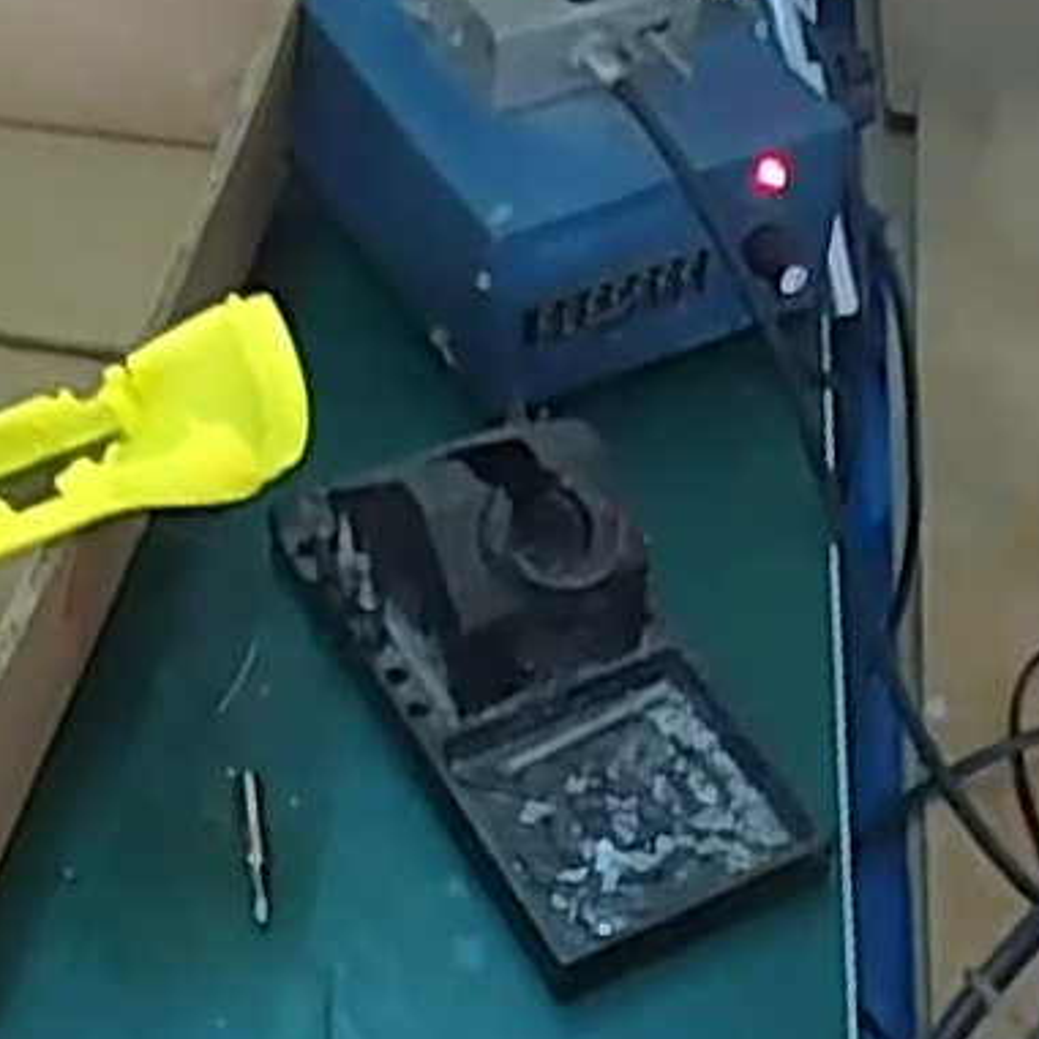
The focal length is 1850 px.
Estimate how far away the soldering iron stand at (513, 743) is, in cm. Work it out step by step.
Endpoints: (407, 458), (677, 941)
Actual size ≈ 13.3 cm
Size in pixels = √((677 - 407)² + (941 - 458)²) = 553 px
Depth = focal length · actual size / size in pixels = 1850 · 13.3 / 553 = 44.5 cm
